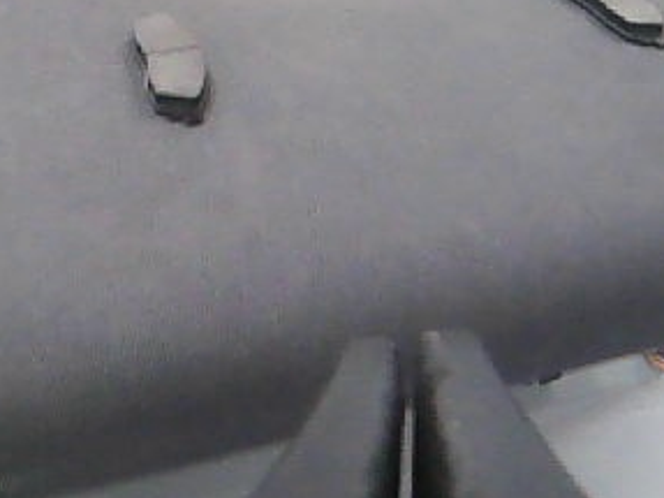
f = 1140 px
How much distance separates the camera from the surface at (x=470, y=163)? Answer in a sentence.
Seen from the camera, the surface at (x=470, y=163) lies at a depth of 0.600m.

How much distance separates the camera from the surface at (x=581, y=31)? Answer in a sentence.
Seen from the camera, the surface at (x=581, y=31) lies at a depth of 0.716m.

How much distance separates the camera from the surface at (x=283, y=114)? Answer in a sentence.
Seen from the camera, the surface at (x=283, y=114) lies at a depth of 0.631m.

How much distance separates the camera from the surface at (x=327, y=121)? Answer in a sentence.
Seen from the camera, the surface at (x=327, y=121) lies at a depth of 0.628m.

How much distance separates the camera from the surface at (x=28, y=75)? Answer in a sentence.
Seen from the camera, the surface at (x=28, y=75) lies at a depth of 0.656m.

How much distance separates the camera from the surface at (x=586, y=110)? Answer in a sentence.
Seen from the camera, the surface at (x=586, y=110) lies at a depth of 0.644m.

